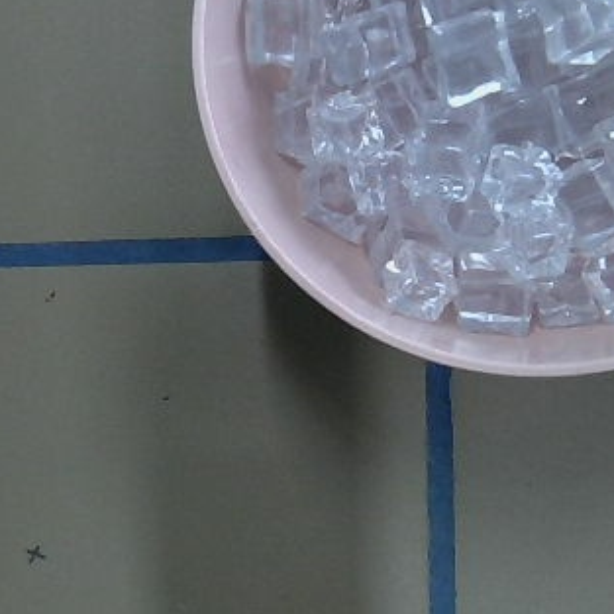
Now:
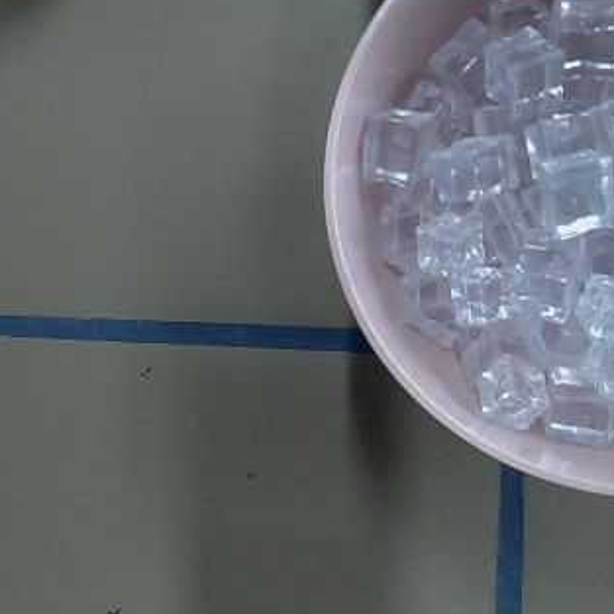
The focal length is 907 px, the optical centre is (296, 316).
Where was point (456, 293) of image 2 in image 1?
[354, 180]
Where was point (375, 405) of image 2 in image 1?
[292, 314]
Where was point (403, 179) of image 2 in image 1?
[290, 60]
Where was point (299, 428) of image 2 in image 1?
[213, 344]
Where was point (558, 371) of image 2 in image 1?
[469, 257]
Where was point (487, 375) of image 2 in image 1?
[390, 265]
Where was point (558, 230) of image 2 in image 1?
[455, 99]
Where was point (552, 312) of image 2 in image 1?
[454, 191]
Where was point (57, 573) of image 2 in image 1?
out of view
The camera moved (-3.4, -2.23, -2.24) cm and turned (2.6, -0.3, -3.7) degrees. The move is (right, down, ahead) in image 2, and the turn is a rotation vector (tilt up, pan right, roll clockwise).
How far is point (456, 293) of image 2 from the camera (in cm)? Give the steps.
In image 1: (354, 180)
Lens distortion: small
Corrected for the turn = (354, 180) rotated by (-2.6, 0.3, 3.7) degrees = (366, 226)
Parallax in x = 366 − 456 = -90 px
Pixels from centre = 366 − 296 = 70 px
Depth = (focal length × move right − pixels from centre × move ahead) ÷ parallax = (907 × (-3.4) − 70 × (-2.24)) ÷ (-90) = (-3083.8 − (-156.8)) ÷ (-90) = -2927 ÷ (-90) = 32.5 cm
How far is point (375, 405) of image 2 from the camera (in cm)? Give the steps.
In image 1: (292, 314)
Lens distortion: small
Corrected for the turn = (292, 314) rotated by (-2.6, 0.3, 3.7) degrees = (296, 355)
Parallax in x = 296 − 375 = -79 px
Pixels from centre = 296 − 296 = 0 px
Depth = (focal length × move right − pixels from centre × move ahead) ÷ parallax = (907 × (-3.4) − 0 × (-2.24)) ÷ (-79) = (-3083.8 − 0) ÷ (-79) = -3083.8 ÷ (-79) = 39.0 cm
